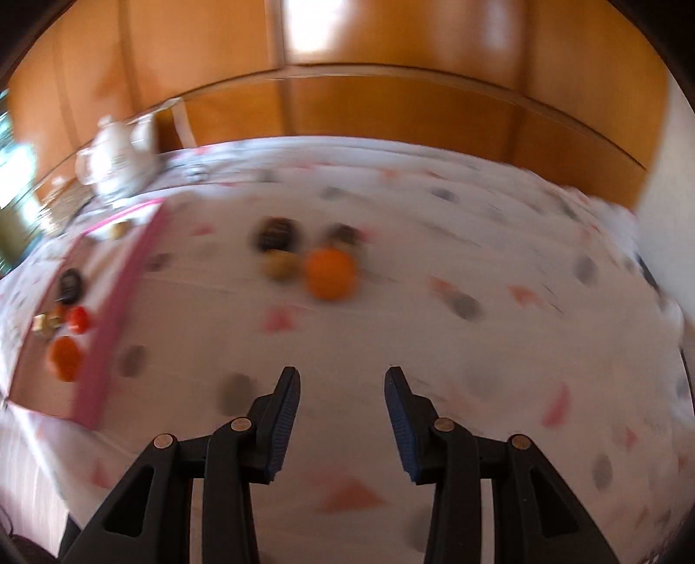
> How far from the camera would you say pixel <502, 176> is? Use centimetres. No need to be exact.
35 centimetres.
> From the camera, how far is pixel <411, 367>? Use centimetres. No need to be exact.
17 centimetres.
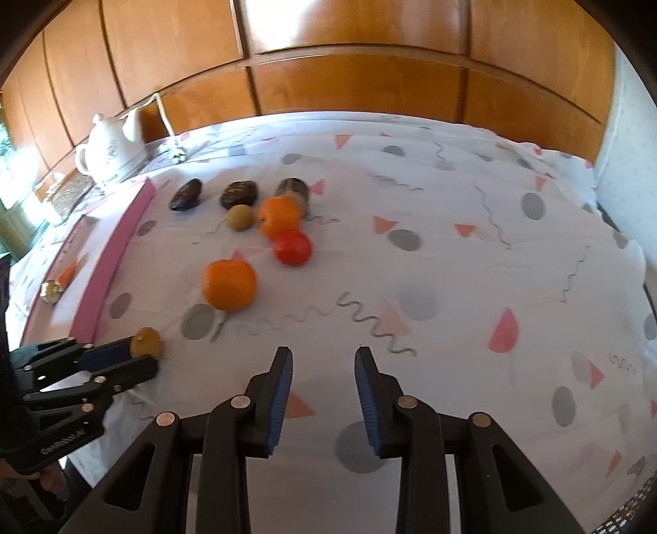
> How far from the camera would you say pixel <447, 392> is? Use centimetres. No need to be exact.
13 centimetres.
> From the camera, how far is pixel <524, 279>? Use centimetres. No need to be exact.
17 centimetres.
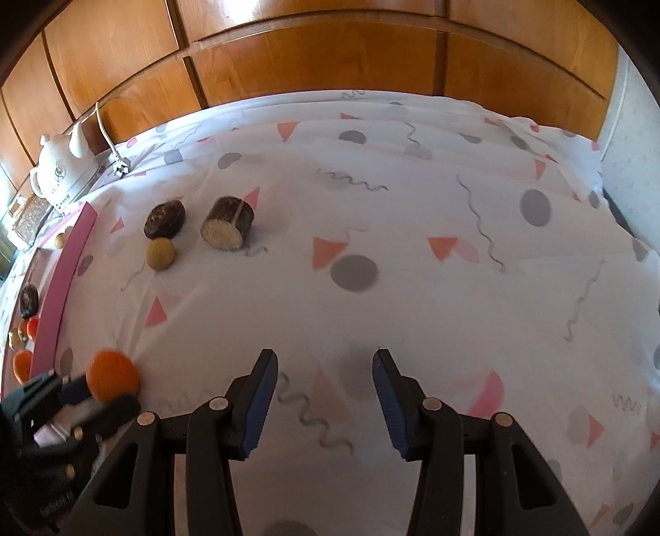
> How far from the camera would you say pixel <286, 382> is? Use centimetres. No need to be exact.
13 centimetres.
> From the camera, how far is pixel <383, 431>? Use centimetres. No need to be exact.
11 centimetres.
